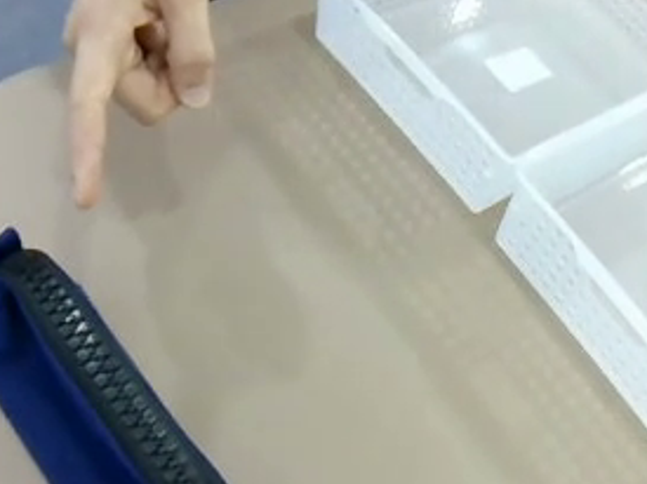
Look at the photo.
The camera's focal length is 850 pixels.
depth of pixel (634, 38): 0.714 metres.
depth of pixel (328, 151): 0.595 metres.
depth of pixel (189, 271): 0.523 metres.
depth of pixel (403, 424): 0.494 metres.
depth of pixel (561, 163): 0.556 metres.
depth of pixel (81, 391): 0.375 metres.
